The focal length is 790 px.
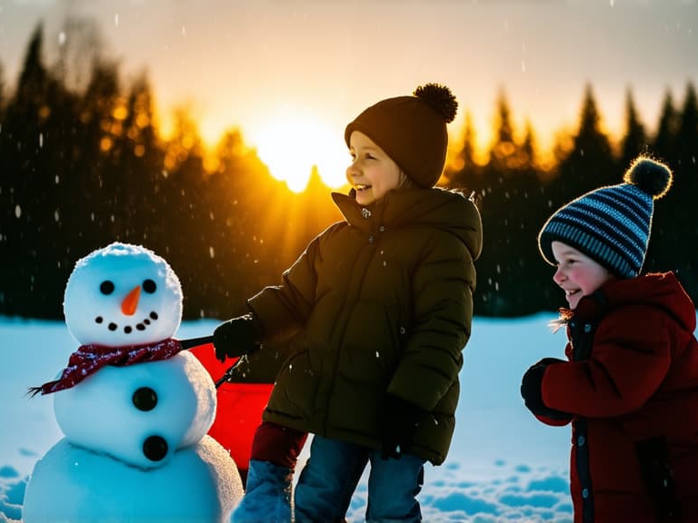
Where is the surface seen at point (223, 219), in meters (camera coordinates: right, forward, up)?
(-3.06, 19.20, 1.03)

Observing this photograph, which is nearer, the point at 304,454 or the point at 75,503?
the point at 75,503

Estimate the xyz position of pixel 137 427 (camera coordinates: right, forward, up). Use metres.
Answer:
(-0.71, 2.65, -0.56)

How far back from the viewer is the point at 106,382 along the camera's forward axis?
8.83 ft

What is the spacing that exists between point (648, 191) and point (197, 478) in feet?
6.17

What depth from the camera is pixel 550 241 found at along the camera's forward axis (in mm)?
2773

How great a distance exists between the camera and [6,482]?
4.22m

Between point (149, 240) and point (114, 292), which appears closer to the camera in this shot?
point (114, 292)

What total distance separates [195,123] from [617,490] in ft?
68.0

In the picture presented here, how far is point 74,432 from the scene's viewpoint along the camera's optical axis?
2.71m

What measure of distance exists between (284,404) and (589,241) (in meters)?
1.16

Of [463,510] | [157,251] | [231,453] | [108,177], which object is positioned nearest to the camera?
[231,453]

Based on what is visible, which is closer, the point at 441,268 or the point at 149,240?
the point at 441,268

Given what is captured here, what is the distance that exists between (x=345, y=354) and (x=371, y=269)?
309mm

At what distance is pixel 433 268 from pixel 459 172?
68.7 ft

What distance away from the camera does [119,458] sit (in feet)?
8.74

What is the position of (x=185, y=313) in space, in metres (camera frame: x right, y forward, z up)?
(-3.19, 15.41, -1.02)

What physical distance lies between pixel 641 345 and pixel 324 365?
1004 mm

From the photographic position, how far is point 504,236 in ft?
64.5

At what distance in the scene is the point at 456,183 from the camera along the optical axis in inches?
825

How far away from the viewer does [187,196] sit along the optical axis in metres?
20.1

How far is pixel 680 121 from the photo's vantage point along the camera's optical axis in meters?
25.3

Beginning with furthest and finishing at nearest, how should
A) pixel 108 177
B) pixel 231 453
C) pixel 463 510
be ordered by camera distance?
pixel 108 177 > pixel 463 510 > pixel 231 453
